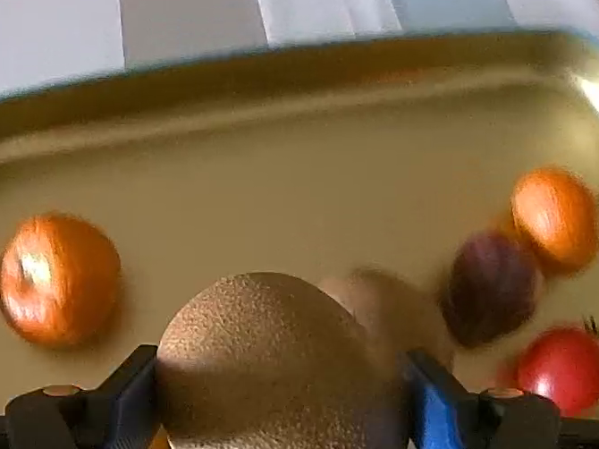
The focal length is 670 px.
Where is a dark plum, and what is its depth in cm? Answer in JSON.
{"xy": [491, 289], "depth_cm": 22.3}
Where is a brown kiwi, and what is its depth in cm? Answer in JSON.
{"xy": [271, 390], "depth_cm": 12.1}
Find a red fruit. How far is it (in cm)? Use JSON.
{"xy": [563, 368], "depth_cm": 21.5}
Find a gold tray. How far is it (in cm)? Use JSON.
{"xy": [281, 68], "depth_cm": 25.9}
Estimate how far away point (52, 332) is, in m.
0.203
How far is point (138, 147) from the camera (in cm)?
25.9
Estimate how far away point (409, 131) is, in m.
0.278
